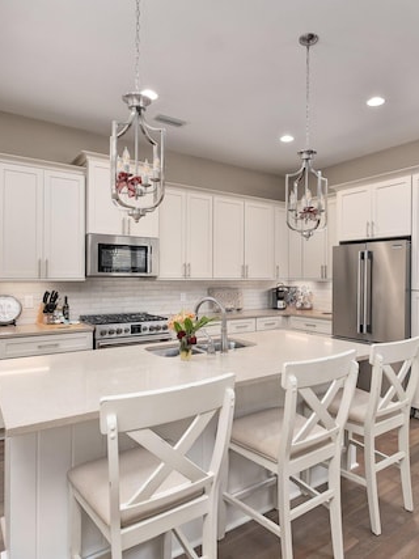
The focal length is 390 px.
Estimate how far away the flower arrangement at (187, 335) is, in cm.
221.1
